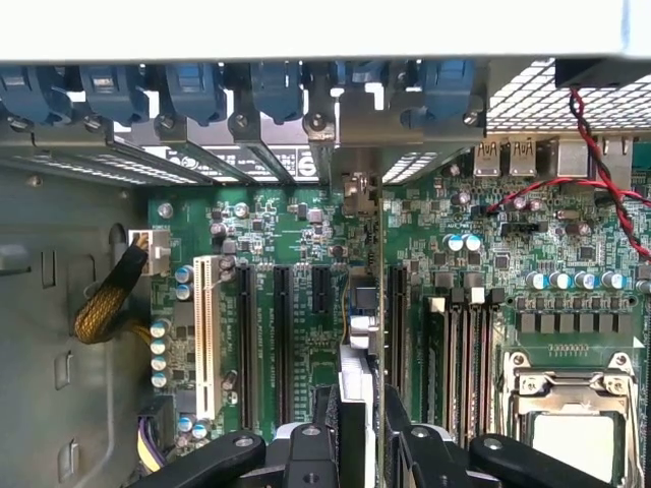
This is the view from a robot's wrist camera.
Where along the depth axis is the green motherboard seen at x=294, y=245, counting from the camera in m?
0.219 metres
Of the point at x=343, y=306 and the point at x=618, y=110, which has the smaller depth?
the point at x=618, y=110
Give an estimate of the distance between the green motherboard seen at x=294, y=245 and the point at x=217, y=357. Use m.
0.074 metres
The point at x=188, y=125 vs the point at x=217, y=357: is the first one nearer the camera?
yes
Find the distance between the point at x=574, y=464 and the camera. Use m.
0.214 metres
The point at x=119, y=400 is less than 0.49 metres from camera, true?
yes
From this vantage point, how far off is the point at x=531, y=330 in m?
0.212 metres
Please estimate how far the point at x=618, y=110 lies from the point at x=119, y=400. Use m.
0.257 metres
